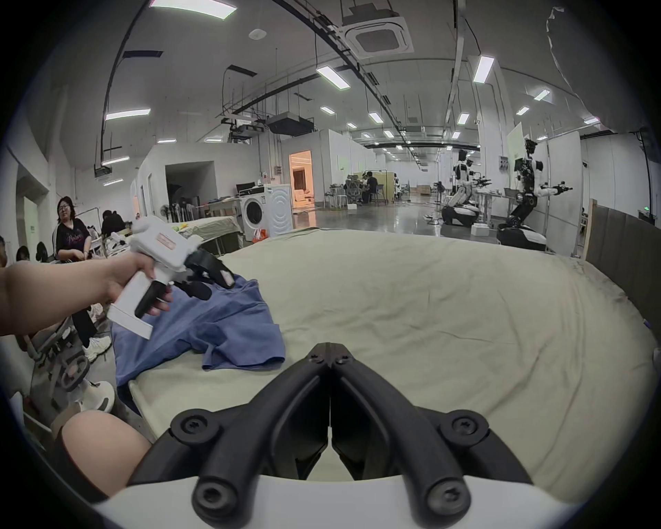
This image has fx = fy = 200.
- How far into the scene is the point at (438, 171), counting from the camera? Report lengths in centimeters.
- Roughly 646.1 cm.
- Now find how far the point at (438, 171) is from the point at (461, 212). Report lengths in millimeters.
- Straight line: 4531 mm.
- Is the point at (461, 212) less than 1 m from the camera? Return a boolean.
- False
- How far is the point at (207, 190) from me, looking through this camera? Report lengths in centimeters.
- Close to 619.3 cm.
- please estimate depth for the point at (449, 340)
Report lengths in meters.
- Close to 0.282 m.
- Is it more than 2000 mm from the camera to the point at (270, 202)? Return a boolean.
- True
